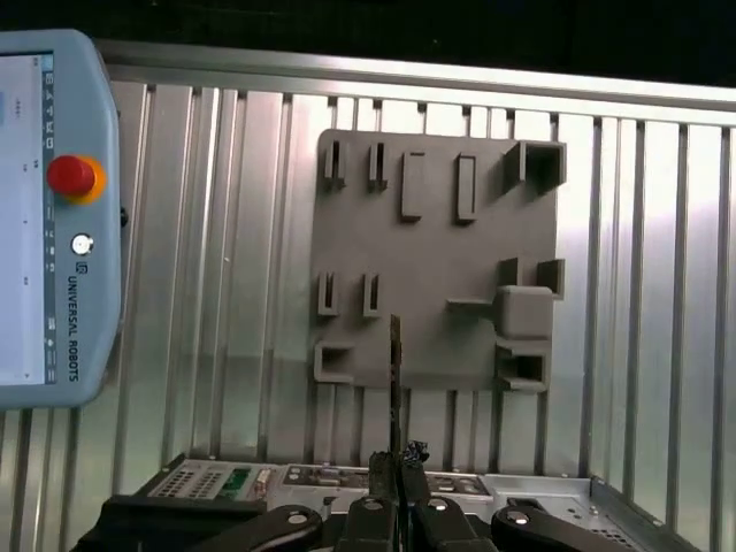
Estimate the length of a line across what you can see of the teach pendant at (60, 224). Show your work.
True size ≈ 29.1 cm
Endpoints: (60, 30), (60, 406)
Size in the image = 406 − 30 = 376 px
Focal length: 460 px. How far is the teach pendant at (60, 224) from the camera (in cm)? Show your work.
Distance from the camera = focal length × true size / size in the image = 460 × 29.1 / 376 = 35.6 cm
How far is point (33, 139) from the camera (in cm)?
35.3
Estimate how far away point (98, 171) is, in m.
0.346
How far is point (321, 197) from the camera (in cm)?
38.9
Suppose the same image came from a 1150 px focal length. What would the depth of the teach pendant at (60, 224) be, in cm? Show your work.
Distance from the camera = focal length × true size / size in the image = 1150 × 29.1 / 376 = 89.0 cm
